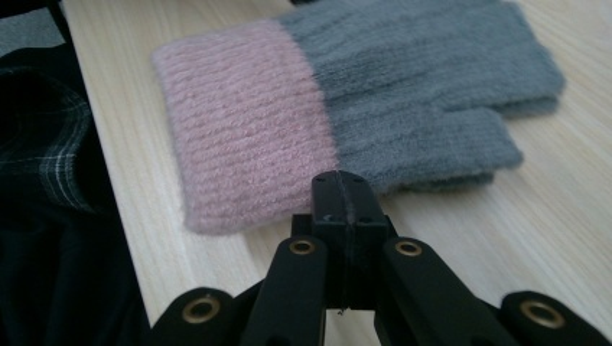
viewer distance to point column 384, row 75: 13.4 cm
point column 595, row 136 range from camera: 12.5 cm
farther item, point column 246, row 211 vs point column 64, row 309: point column 64, row 309
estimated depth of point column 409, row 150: 12.2 cm
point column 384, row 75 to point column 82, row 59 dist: 17.4 cm
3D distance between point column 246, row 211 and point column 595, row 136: 14.2 cm
